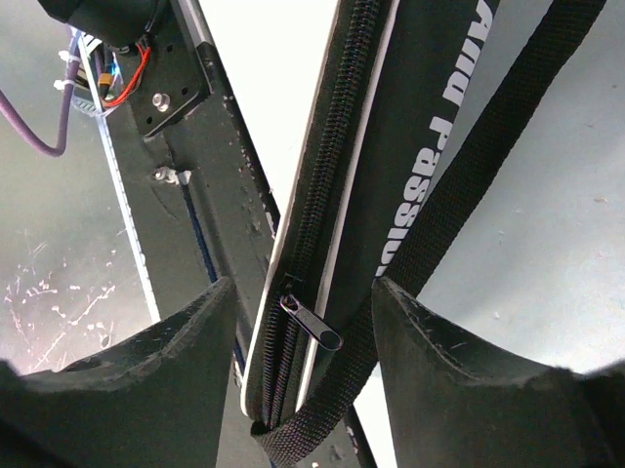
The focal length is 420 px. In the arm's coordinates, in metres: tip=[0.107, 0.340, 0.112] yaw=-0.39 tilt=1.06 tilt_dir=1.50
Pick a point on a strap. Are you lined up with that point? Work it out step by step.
Strap: pixel (291, 441)
Where the gripper would land, going straight down: (303, 285)
Offset right in the image ≈ -0.021 m
Offset up in the image ≈ -0.066 m
Image right, in the arm's axes = (cos(yaw), sin(yaw)) = (cos(-0.39), sin(-0.39)) = (0.925, -0.380)
Image up, in the arm's axes = (-sin(yaw), cos(yaw)) = (0.380, 0.925)
Move = offset right × image right + offset up × image up = -0.021 × (0.925, -0.380) + (-0.066) × (0.380, 0.925) = (-0.045, -0.053) m
Goal = tip + move = (0.107, 0.340) + (-0.045, -0.053) = (0.062, 0.287) m
Length of the move = √((-0.045)² + (-0.053)²) = 0.070 m
Lined up (within 0.02 m)? 0.070 ≥ 0.02, so no
